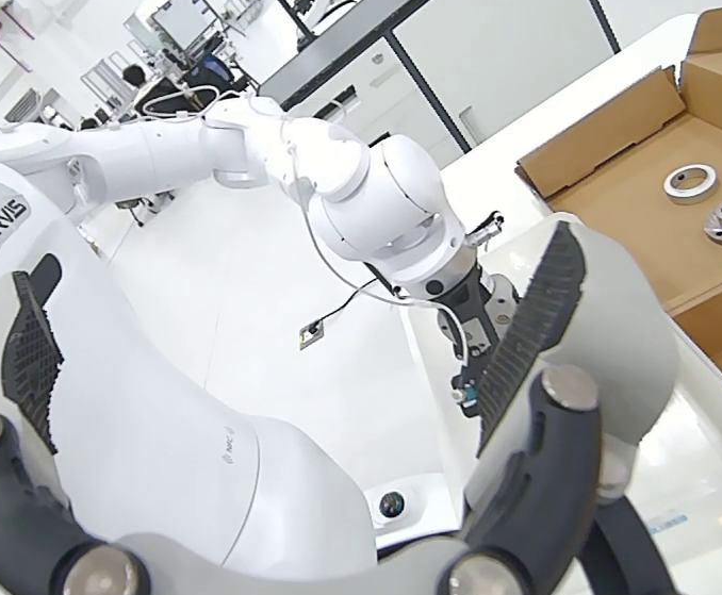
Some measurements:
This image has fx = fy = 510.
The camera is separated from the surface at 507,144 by 0.865 metres.
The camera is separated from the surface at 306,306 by 2.531 metres.
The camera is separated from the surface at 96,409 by 0.364 metres.
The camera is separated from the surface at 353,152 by 0.408 metres.
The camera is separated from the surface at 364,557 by 0.560 metres.
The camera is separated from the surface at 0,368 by 0.082 metres.
